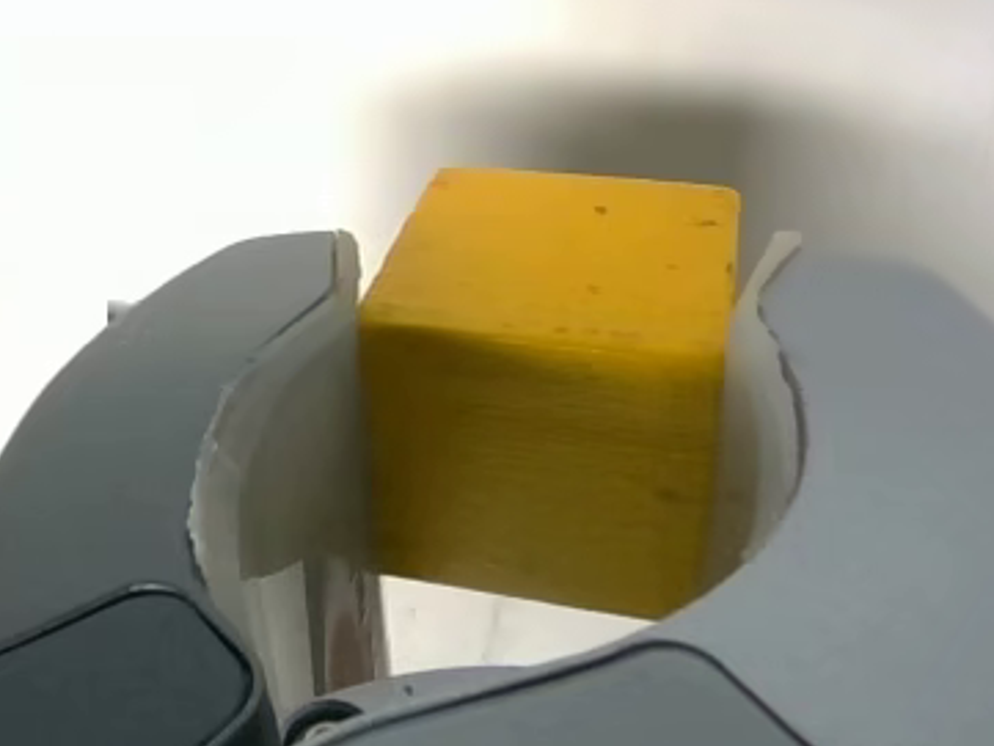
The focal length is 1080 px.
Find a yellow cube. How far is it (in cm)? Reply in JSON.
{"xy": [546, 309], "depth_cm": 11.3}
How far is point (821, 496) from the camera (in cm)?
7.2
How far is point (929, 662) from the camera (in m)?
0.060
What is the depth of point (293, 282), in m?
0.107
